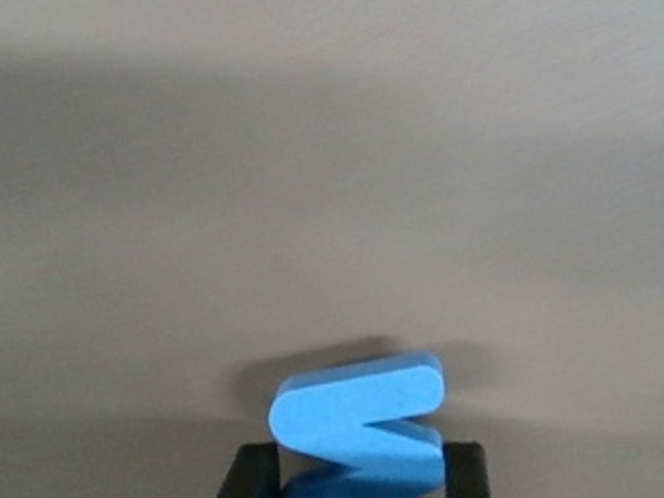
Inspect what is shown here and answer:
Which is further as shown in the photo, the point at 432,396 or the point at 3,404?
the point at 3,404

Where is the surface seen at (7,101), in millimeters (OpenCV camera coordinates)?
(-59, -27, 156)

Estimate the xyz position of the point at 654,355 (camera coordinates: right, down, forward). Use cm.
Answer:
(6.7, 2.2, 16.9)

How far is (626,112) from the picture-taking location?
0.157 m

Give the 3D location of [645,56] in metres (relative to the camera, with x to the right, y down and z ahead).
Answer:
(0.061, -0.037, 0.155)

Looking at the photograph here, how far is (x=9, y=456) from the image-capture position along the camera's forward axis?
0.567ft

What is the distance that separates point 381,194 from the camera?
0.528 feet

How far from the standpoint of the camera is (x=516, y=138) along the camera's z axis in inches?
6.23

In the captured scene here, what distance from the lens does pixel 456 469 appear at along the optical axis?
146mm

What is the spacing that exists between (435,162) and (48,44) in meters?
0.074

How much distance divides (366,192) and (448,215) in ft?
0.055

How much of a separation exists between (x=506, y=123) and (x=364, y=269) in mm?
40

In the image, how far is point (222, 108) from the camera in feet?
0.514

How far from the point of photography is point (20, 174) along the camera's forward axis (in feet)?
0.523

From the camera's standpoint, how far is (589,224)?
0.163m

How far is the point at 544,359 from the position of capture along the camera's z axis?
0.555 feet

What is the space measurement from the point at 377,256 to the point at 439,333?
0.067ft

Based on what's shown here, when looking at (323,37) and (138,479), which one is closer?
(323,37)

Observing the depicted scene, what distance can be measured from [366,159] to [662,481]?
0.095 meters

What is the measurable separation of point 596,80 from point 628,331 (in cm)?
5.2
